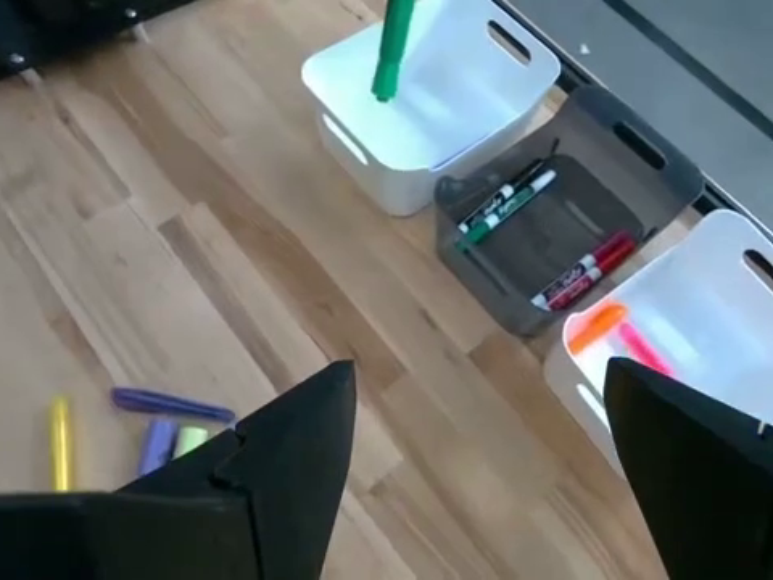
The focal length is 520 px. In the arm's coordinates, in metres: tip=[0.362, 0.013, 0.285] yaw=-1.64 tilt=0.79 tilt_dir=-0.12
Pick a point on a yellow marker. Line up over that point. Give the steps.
Yellow marker: at (62, 405)
Spot straight below the gripper: (429, 485)
Gap right in the picture ≈ -0.264 m
Gap up in the picture ≈ 0.050 m
Picture right, in the arm's axes = (cos(yaw), sin(yaw)) = (cos(-1.64), sin(-1.64)) = (-0.069, -0.998)
Picture up, in the arm's axes = (-sin(yaw), cos(yaw)) = (0.998, -0.069)
Move = gap right * picture right + gap up * picture up = -0.264 * (-0.069, -0.998) + 0.050 * (0.998, -0.069) = (0.068, 0.260) m
Goal = tip + move = (0.362, 0.013) + (0.068, 0.260) = (0.430, 0.273) m
Distance to move = sqrt(0.068^2 + 0.260^2) = 0.269 m
Lined up already (within 0.02 m)? 0.269 >= 0.02, so no
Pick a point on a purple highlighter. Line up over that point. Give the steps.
Purple highlighter: at (161, 434)
Spot straight below the gripper: (429, 485)
Gap right in the picture ≈ -0.189 m
Gap up in the picture ≈ 0.031 m
Picture right, in the arm's axes = (cos(yaw), sin(yaw)) = (cos(-1.64), sin(-1.64)) = (-0.069, -0.998)
Picture up, in the arm's axes = (-sin(yaw), cos(yaw)) = (0.998, -0.069)
Move = gap right * picture right + gap up * picture up = -0.189 * (-0.069, -0.998) + 0.031 * (0.998, -0.069) = (0.044, 0.186) m
Goal = tip + move = (0.362, 0.013) + (0.044, 0.186) = (0.406, 0.199) m
Distance to move = sqrt(0.044^2 + 0.186^2) = 0.191 m
Lined up already (within 0.02 m)? 0.191 >= 0.02, so no
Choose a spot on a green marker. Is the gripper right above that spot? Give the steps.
Green marker: at (495, 216)
Spot straight below the gripper: (429, 485)
Gap right in the picture ≈ 0.057 m
Gap up in the picture ≈ 0.225 m
Picture right, in the arm's axes = (cos(yaw), sin(yaw)) = (cos(-1.64), sin(-1.64)) = (-0.069, -0.998)
Picture up, in the arm's axes = (-sin(yaw), cos(yaw)) = (0.998, -0.069)
Move = gap right * picture right + gap up * picture up = 0.057 * (-0.069, -0.998) + 0.225 * (0.998, -0.069) = (0.221, -0.072) m
Goal = tip + move = (0.362, 0.013) + (0.221, -0.072) = (0.583, -0.059) m
Distance to move = sqrt(0.221^2 + (-0.072)^2) = 0.232 m
Lined up (within 0.02 m)? 0.232 >= 0.02, so no
